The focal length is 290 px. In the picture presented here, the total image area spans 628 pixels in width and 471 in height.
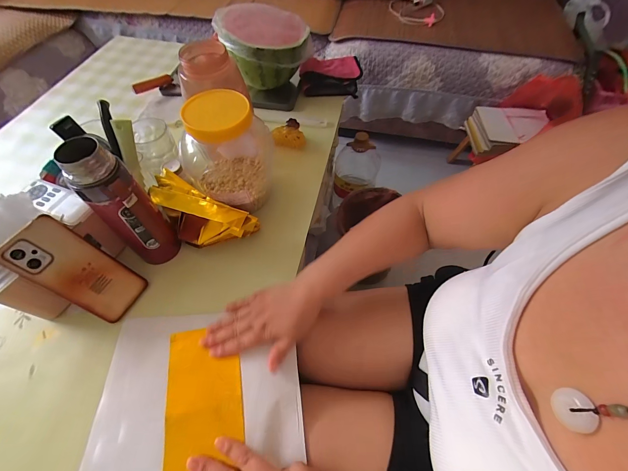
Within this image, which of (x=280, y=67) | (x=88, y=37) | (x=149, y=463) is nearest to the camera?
(x=149, y=463)

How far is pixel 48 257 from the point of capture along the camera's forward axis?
375 millimetres

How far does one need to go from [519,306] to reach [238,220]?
0.37 m

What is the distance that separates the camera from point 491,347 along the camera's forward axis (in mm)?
255

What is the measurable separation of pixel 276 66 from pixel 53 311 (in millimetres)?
596

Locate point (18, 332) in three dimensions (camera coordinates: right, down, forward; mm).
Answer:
(-438, 144, 425)

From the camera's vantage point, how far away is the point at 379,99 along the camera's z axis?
3.670 feet

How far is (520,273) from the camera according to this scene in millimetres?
239

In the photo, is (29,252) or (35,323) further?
(35,323)

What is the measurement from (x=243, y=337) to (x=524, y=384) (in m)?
0.31

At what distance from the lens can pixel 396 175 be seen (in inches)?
51.94

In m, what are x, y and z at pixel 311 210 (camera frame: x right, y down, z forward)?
(-0.006, -0.051, 0.572)

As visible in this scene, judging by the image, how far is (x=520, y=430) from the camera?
0.21 metres

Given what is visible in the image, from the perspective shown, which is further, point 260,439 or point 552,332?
point 260,439

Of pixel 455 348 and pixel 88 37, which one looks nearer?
pixel 455 348

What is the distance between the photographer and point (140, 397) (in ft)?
1.22

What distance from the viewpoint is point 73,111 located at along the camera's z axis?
0.70m

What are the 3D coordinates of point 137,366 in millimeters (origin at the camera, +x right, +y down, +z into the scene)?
(-239, 178, 390)

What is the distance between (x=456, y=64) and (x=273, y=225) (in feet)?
3.05

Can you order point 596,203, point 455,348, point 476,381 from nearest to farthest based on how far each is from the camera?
1. point 596,203
2. point 476,381
3. point 455,348

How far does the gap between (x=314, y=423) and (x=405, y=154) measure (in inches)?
46.73

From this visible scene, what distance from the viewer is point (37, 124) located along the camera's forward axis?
684 millimetres

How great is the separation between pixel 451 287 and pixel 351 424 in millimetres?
220
